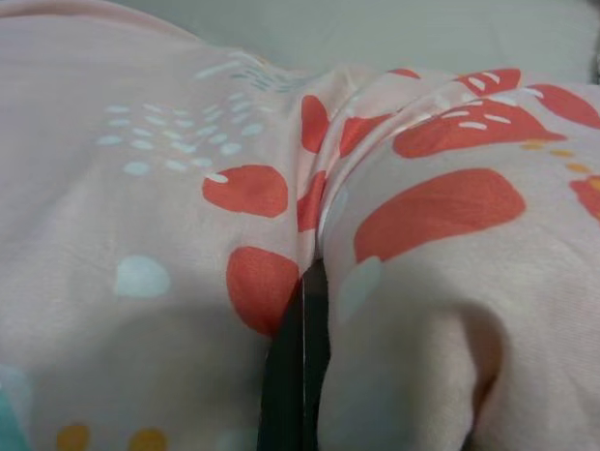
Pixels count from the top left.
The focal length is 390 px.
Prompt: Between the point at (102,19) and the point at (318,373), what's the distance in mm?
Response: 217 millimetres.

Prompt: What depth does the camera see the point at (126,199) at in mm?
Response: 100 millimetres.

Prompt: Is the point at (164,281) in excess of 200 millimetres from the lens? Answer yes or no.
Response: No.

